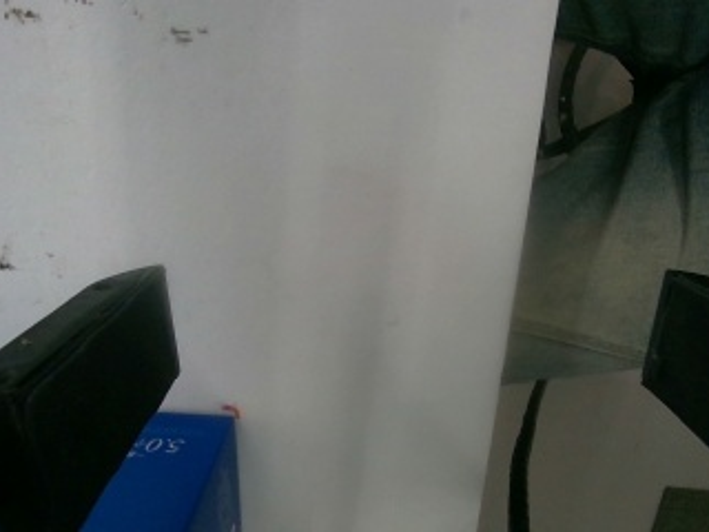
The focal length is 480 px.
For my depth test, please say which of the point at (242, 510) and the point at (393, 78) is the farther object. Of the point at (242, 510) and the point at (393, 78), the one with the larger depth is the point at (242, 510).
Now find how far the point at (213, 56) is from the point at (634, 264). A straight line from the point at (634, 264) to the point at (213, 56) would be 30.3 cm long.
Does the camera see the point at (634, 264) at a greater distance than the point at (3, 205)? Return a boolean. true
